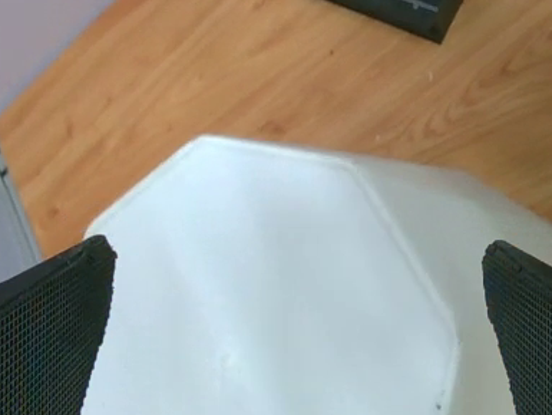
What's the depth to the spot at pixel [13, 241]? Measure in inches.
28.4 inches from the camera.
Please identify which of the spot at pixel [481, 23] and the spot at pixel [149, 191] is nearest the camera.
The spot at pixel [149, 191] is closer to the camera.
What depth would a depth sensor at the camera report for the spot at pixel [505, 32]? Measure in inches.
I'd say 18.1 inches.
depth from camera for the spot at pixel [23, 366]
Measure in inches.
4.1 inches from the camera.
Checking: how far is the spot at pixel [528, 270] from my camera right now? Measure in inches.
Somewhere near 4.7 inches.
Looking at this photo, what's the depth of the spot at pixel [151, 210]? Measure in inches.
The camera is 9.1 inches from the spot at pixel [151, 210].
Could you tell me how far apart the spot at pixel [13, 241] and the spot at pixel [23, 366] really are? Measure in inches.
Roughly 26.4 inches.
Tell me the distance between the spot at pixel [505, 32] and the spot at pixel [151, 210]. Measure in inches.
About 13.6 inches apart.
